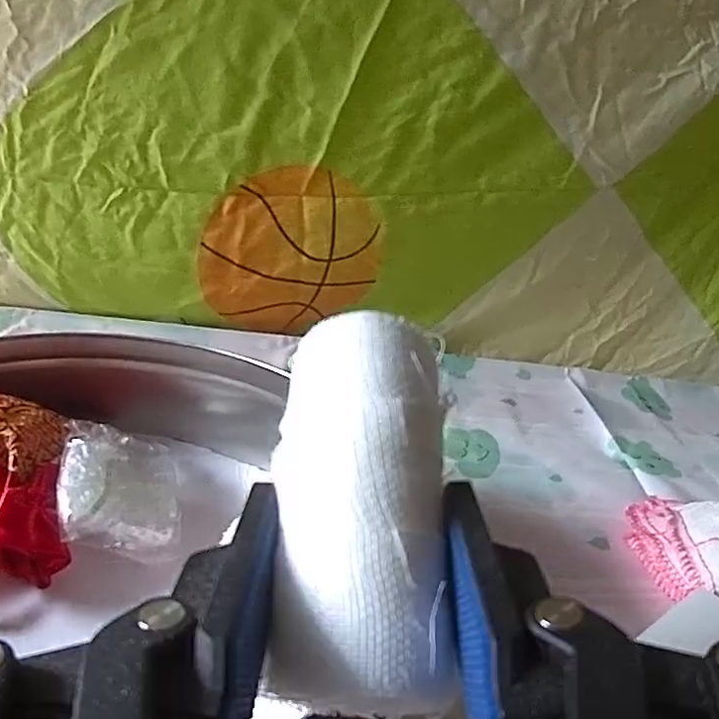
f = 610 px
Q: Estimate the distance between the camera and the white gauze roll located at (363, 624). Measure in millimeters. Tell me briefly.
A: The depth is 88 millimeters.
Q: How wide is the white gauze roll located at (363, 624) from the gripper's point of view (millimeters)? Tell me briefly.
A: I'd put it at 28 millimeters.
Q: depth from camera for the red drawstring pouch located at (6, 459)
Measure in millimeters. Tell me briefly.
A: Close to 223 millimeters.
